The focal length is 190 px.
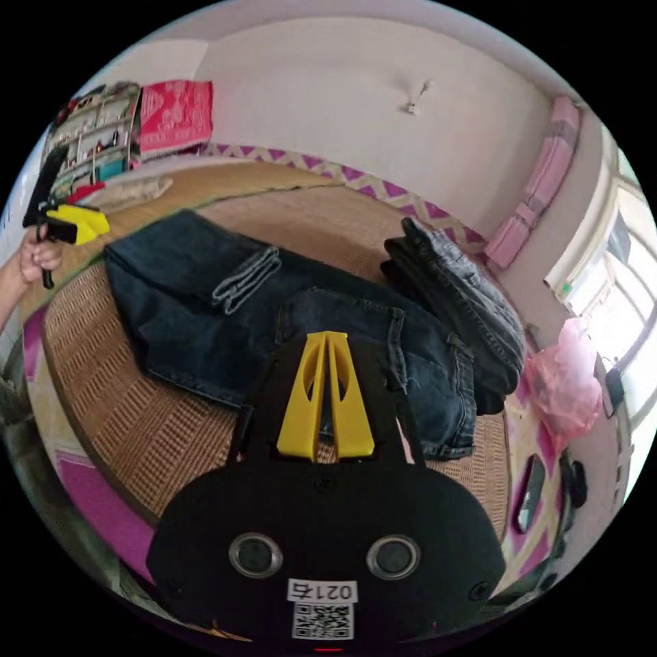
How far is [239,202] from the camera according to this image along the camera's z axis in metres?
0.59

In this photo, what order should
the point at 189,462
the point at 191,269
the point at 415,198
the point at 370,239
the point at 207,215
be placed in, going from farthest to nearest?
the point at 415,198 → the point at 370,239 → the point at 207,215 → the point at 191,269 → the point at 189,462

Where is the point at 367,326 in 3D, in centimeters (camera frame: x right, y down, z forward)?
(5.8, -1.2, 31.3)

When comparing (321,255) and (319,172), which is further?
(319,172)

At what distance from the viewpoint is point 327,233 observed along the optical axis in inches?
23.96

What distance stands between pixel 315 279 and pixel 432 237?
0.28 metres

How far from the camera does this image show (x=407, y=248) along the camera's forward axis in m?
0.40

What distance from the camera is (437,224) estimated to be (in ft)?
5.17

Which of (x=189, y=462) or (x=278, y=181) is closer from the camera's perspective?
(x=189, y=462)

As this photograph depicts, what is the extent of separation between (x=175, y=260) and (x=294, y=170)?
1798mm

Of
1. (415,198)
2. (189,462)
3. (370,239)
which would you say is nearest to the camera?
(189,462)

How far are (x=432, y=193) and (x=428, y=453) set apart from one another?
2.12 meters

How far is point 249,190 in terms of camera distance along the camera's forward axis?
2.322 ft

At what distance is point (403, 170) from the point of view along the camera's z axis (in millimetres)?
1380

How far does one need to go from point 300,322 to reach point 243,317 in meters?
0.09

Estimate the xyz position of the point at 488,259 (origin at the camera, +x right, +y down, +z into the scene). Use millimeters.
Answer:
(1624, -771, 1514)

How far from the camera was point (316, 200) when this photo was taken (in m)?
0.87

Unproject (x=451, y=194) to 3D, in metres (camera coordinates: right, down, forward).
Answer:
(1.157, -1.351, 1.361)

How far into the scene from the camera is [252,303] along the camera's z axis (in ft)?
0.95

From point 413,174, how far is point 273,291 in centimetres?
199.8

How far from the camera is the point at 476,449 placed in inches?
10.38

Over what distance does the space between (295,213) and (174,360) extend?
0.68 meters
